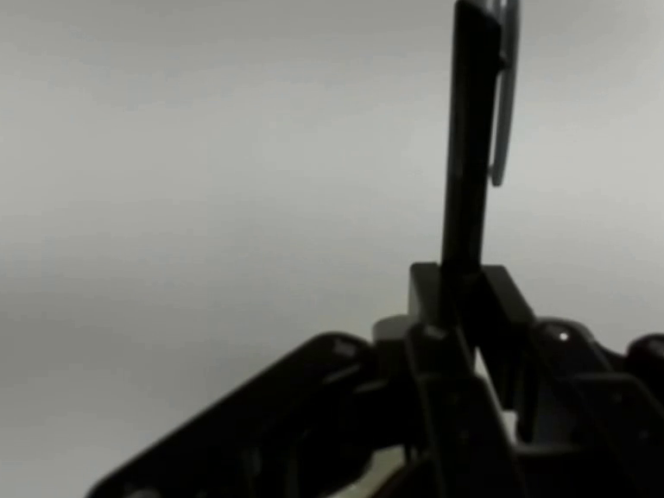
1. From the camera's viewpoint, is the spot at pixel (x=434, y=450) closer in than the spot at pixel (x=60, y=133)?
yes
2. I'm trying to tell which is farther from the camera, the spot at pixel (x=613, y=163) or the spot at pixel (x=658, y=353).
spot at pixel (x=613, y=163)
3. Along the camera's depth axis, how much farther is the spot at pixel (x=405, y=353) than the spot at pixel (x=459, y=436), in m? Roughly is fine.
0.03
4. For the log: distance between the spot at pixel (x=257, y=51) and the spot at pixel (x=405, y=353), in m? Roughly is fine.
0.28
5. How far away from the viewer does the spot at pixel (x=257, y=51) sit, in m? Roughly is fine.
0.36
